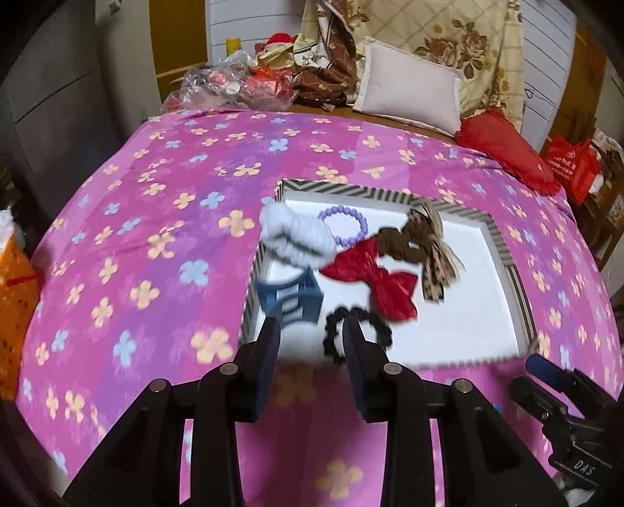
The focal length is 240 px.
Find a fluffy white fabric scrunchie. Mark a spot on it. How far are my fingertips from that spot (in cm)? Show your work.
Where the fingertips would meet: pixel (311, 324), depth ~ 13.1 cm
Fluffy white fabric scrunchie: pixel (302, 240), depth ~ 23.0 cm
Ahead = object depth - fingertip depth = 23.0 - 13.1 = 9.9 cm
Right of the fingertips ~ -0.9 cm
Down from the fingertips ~ -5.6 cm
Straight-line distance = sqrt(ahead**2 + right**2 + down**2) = sqrt(9.9**2 + (-0.9)**2 + (-5.6)**2) = 11.4 cm
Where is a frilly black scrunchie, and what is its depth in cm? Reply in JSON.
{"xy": [384, 333], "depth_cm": 21.0}
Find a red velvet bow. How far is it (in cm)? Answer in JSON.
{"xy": [354, 265], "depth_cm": 25.1}
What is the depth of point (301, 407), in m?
0.181
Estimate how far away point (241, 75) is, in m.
0.628
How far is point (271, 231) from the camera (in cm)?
22.1
